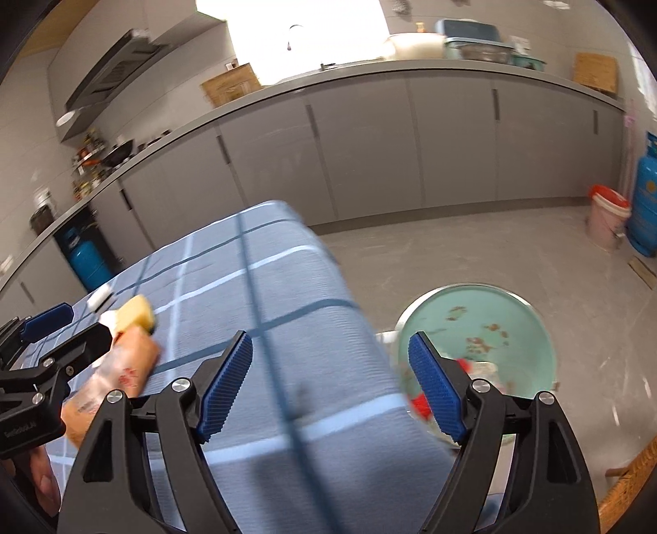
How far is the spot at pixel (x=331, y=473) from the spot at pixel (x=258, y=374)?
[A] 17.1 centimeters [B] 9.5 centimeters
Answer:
B
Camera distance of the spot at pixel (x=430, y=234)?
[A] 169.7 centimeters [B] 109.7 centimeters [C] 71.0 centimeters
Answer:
B
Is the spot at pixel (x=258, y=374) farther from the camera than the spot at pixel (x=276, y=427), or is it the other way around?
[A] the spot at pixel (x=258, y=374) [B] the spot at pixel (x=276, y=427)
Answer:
A
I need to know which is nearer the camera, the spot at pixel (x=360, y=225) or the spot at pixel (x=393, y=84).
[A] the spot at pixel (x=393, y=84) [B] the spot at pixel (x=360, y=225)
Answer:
A
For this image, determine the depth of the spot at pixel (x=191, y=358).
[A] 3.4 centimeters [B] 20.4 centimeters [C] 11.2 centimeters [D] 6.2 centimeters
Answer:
B
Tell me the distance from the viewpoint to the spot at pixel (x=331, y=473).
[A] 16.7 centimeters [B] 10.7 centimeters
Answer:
B
